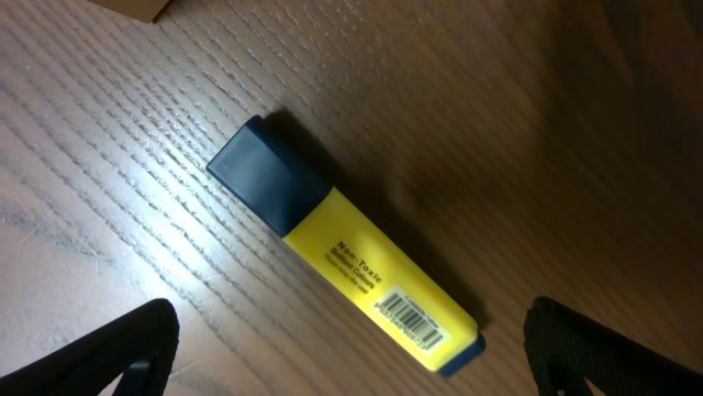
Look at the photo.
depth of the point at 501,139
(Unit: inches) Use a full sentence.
The point at 501,139 is at a depth of 4.9 inches.
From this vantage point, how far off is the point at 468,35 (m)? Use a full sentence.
The z-distance from the camera to the point at 468,35 is 0.115 metres.
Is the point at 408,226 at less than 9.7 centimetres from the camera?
nope
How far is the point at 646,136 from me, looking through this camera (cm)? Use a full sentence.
The point at 646,136 sits 12.3 centimetres from the camera.
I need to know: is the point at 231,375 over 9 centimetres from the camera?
yep
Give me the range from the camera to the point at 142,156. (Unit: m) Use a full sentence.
From where the picture was taken, the point at 142,156 is about 0.126 metres away.
